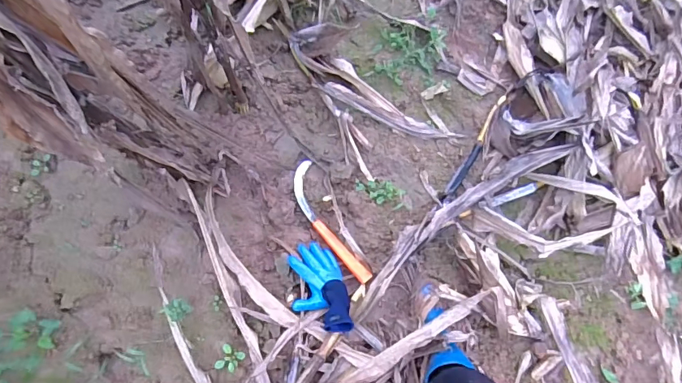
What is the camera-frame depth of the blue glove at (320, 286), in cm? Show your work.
Edge pixels: (314, 241), (328, 332)
Real size across the line of sight ≈ 22.0 cm
Size in pixels = √((328 − 314)² + (332 − 241)²) = 92 px
Focal length ≈ 450 px
Depth = focal length × real size ÷ size in pixels = 450 × 22.0 ÷ 92 = 107.6 cm
